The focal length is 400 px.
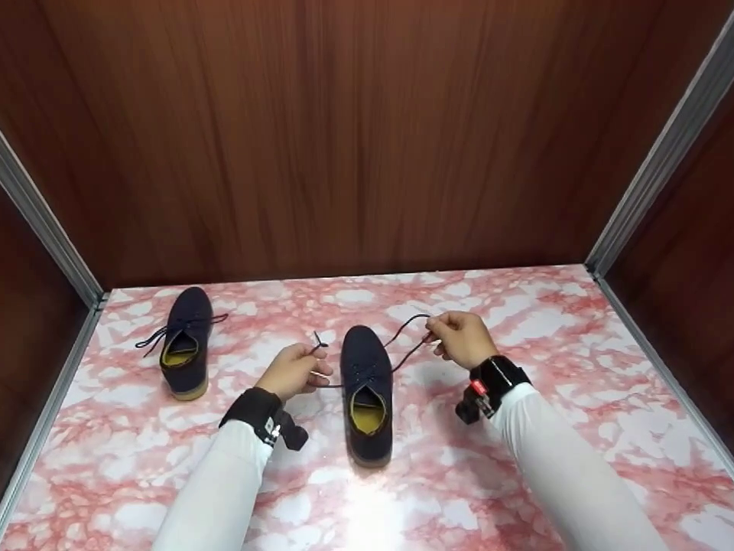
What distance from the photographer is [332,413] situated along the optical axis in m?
0.709

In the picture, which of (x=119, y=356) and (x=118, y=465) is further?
(x=119, y=356)

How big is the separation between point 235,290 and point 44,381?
1.397 feet

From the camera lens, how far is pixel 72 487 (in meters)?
0.589

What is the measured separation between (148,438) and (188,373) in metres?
0.125

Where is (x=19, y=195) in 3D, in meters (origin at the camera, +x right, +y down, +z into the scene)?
(-0.636, -0.148, 0.664)

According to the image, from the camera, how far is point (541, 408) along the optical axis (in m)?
0.516

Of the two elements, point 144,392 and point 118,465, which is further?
point 144,392

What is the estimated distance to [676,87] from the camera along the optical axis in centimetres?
75.3

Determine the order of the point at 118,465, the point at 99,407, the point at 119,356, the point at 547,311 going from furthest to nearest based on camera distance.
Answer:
the point at 547,311, the point at 119,356, the point at 99,407, the point at 118,465

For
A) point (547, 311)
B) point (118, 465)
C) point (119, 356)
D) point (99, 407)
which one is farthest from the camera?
point (547, 311)

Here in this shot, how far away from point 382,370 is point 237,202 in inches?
17.12

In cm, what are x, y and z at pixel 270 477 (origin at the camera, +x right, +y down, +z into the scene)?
(-15.5, 32.1, 62.4)

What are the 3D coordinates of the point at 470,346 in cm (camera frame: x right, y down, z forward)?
(14.6, 10.2, 60.1)

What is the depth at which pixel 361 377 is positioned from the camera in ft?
2.185

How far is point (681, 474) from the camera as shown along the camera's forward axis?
26.70 inches

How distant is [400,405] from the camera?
725 millimetres

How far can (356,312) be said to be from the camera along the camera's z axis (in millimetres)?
868

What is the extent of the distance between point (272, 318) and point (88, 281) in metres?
0.447

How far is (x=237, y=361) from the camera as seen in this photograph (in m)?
0.769

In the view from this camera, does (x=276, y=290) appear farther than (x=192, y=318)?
Yes

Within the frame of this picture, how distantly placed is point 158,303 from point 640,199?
1046mm

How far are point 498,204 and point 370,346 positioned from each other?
40.1 centimetres
